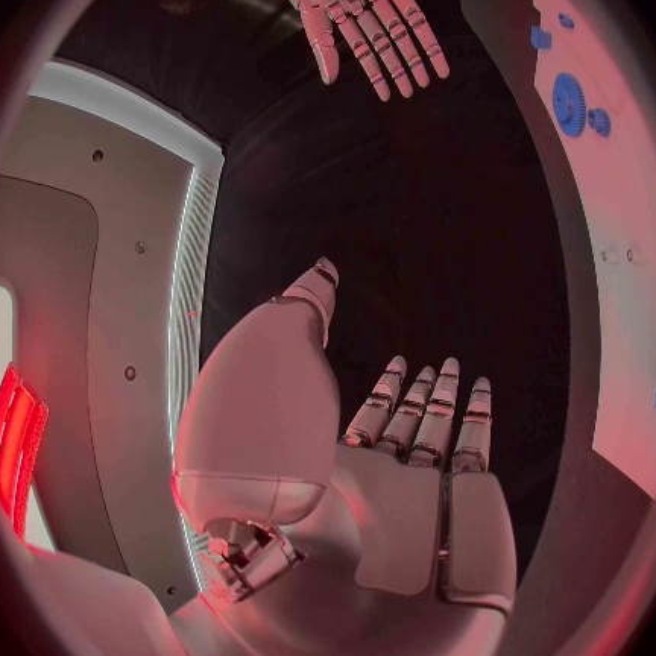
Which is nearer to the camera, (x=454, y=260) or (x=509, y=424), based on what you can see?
(x=509, y=424)

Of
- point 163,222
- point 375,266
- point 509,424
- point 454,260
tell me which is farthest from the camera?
point 163,222

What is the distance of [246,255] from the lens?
959 mm

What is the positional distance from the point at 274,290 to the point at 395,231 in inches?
20.23

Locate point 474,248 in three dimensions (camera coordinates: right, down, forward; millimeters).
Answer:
(387, -170, 446)

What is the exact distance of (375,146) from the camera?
605 mm

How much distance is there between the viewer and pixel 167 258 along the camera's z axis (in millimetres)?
1036

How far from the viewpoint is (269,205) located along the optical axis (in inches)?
34.92

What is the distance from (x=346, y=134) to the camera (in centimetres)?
66.8

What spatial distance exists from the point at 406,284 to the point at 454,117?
1.628 ft

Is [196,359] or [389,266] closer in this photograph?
[389,266]

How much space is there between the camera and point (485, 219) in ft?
1.404

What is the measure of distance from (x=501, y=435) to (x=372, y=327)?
42.7 centimetres

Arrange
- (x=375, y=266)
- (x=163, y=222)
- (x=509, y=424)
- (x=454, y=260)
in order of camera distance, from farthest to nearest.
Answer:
(x=163, y=222) > (x=375, y=266) > (x=454, y=260) > (x=509, y=424)

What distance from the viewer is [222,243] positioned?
110.7 cm

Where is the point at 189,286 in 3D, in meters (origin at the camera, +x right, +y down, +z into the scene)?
(-0.896, -0.214, 1.146)

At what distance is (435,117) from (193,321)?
1.500m

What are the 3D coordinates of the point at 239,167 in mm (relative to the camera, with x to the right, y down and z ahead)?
(-563, -805, 1080)

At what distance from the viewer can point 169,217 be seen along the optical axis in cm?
101.8

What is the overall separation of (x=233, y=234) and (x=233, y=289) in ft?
0.857

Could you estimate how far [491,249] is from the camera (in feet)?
1.382

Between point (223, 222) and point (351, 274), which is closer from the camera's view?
point (351, 274)

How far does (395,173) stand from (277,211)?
528 millimetres
